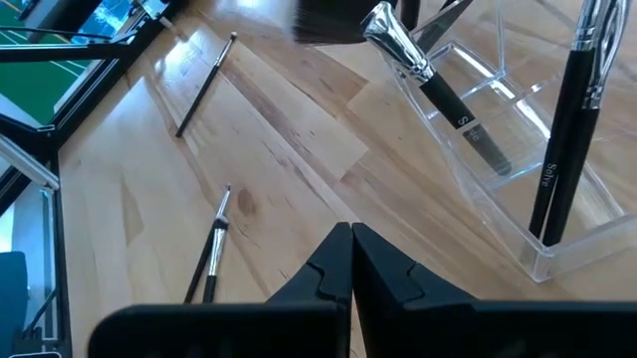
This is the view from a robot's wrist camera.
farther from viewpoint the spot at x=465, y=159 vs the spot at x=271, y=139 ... the spot at x=271, y=139
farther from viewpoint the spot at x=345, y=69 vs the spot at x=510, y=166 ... the spot at x=345, y=69
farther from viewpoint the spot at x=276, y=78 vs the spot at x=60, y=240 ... the spot at x=60, y=240
